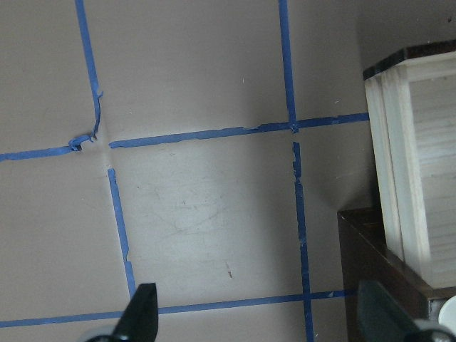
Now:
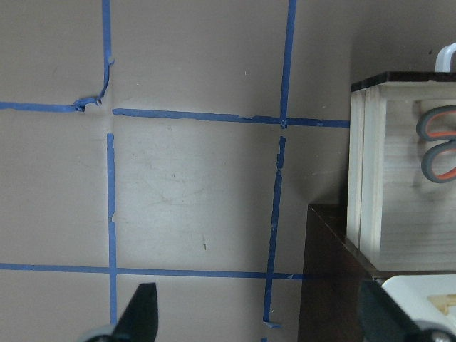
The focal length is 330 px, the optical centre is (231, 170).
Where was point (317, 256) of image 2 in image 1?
[356, 270]
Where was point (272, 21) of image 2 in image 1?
[263, 19]
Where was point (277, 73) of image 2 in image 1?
[278, 73]
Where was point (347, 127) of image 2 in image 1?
[367, 119]
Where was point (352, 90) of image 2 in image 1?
[365, 77]
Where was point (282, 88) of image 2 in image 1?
[286, 89]
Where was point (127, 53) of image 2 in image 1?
[114, 82]
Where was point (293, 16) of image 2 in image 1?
[286, 9]
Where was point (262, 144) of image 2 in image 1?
[274, 154]
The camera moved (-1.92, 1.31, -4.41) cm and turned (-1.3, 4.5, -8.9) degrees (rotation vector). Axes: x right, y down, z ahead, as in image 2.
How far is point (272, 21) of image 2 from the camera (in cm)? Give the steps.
In image 1: (263, 19)
Lens distortion: small
Without the rotation = (263, 19) rotated by (1.3, -4.5, 8.9) degrees = (261, 16)
Parallax in x = 261 - 272 = -11 px
Pixels from centre = 261 - 231 = 30 px
Depth = (focal length * move right - pixels from centre * move ahead) / parallax = (330 * (-1.92) - 30 * (-4.41)) / (-11) = (-633.6 - (-132.3)) / (-11) = -501.3 / (-11) = 45.6 cm
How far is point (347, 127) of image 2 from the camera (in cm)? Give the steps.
In image 1: (367, 119)
Lens distortion: small
Without the rotation = (367, 119) rotated by (1.3, -4.5, 8.9) degrees = (345, 132)
Parallax in y = 132 - 127 = 5 px, too small to triangulate
Estimated depth ~ 47.4 cm
